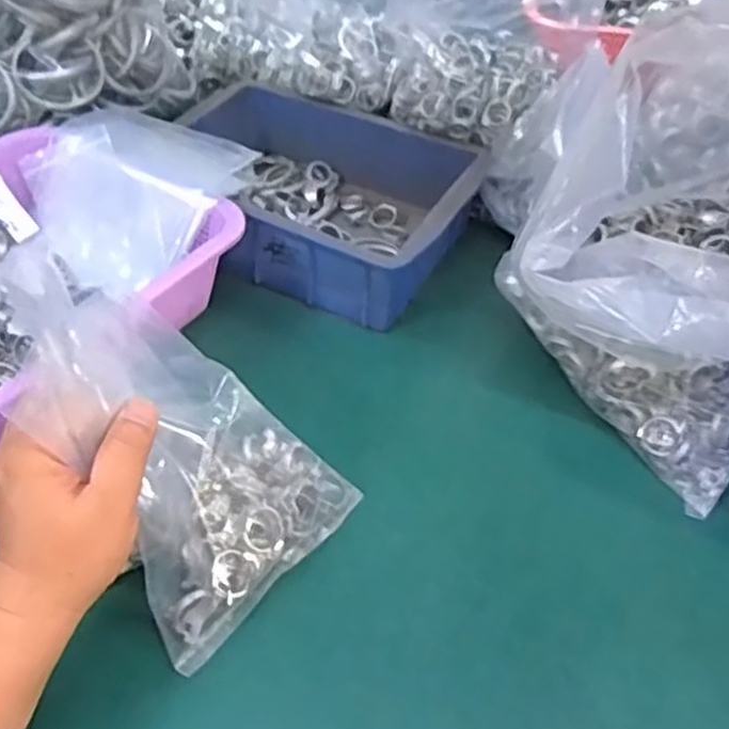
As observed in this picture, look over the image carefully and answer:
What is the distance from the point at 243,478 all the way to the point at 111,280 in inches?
8.12

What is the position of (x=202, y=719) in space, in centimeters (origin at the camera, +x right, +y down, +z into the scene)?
(-7.9, 17.3, 37.8)

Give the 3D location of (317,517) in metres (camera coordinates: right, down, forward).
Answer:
(-0.028, 0.089, 0.456)

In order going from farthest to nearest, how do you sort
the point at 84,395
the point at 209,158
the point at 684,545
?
1. the point at 209,158
2. the point at 684,545
3. the point at 84,395

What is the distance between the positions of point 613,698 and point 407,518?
0.148 m

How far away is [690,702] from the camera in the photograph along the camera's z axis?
1.302 ft

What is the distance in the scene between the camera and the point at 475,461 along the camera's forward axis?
1.651 feet

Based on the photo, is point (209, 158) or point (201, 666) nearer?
point (201, 666)

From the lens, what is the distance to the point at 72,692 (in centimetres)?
38.2

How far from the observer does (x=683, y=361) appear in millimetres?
477

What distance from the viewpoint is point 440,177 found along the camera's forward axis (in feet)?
2.108

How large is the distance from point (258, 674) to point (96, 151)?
0.397 metres

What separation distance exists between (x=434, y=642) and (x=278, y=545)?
0.322 ft

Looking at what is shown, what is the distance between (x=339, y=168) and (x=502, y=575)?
0.402 m

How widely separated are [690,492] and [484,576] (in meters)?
0.143

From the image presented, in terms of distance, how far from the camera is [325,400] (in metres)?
0.529

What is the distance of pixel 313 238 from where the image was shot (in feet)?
1.858

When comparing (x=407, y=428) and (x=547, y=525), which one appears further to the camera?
(x=407, y=428)

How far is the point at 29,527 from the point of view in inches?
13.15

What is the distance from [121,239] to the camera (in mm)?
569

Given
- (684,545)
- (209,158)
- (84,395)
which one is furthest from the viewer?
(209,158)

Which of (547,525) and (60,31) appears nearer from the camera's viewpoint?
(547,525)

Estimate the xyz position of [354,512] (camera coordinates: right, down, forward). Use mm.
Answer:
(-6, 90, 473)
